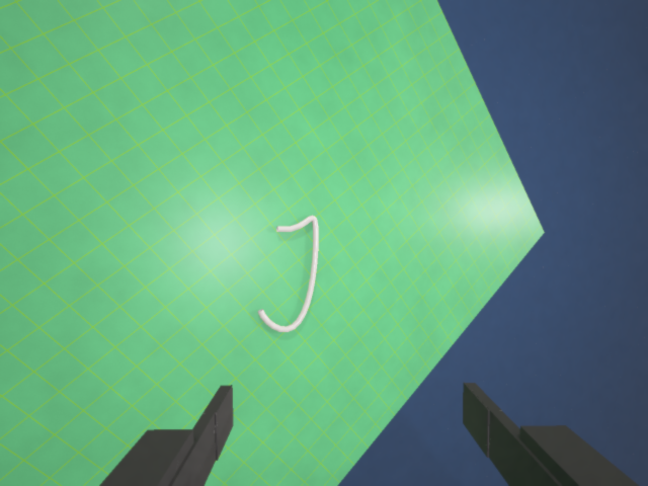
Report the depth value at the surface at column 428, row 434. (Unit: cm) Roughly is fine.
139
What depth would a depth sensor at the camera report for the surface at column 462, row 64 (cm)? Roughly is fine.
47
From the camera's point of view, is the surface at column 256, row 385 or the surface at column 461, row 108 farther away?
surface at column 461, row 108
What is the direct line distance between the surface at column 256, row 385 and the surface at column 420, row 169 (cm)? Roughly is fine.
36
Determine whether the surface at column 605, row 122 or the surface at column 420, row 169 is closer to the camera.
surface at column 420, row 169
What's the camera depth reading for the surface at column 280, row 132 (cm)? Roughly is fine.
36
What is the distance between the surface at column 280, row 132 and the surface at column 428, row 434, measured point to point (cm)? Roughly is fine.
152
